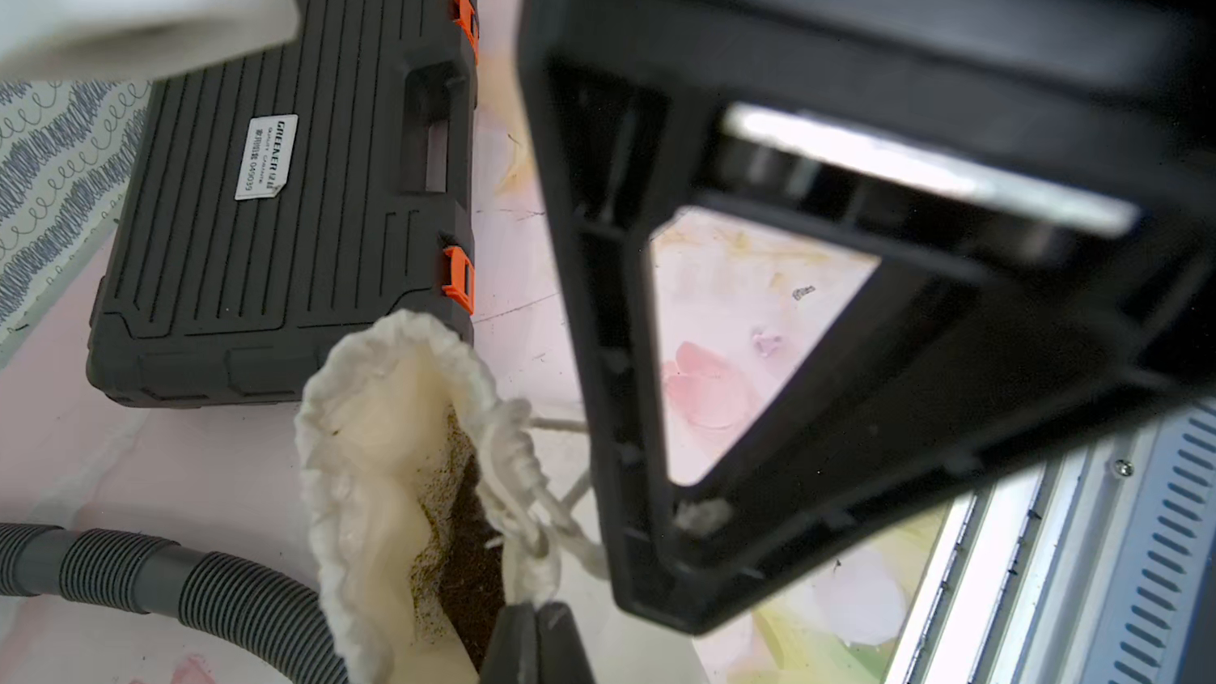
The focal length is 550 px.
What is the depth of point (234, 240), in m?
0.404
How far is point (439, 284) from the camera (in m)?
0.374
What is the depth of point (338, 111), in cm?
42.7
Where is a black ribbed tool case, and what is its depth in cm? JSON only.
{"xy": [294, 226], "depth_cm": 39.8}
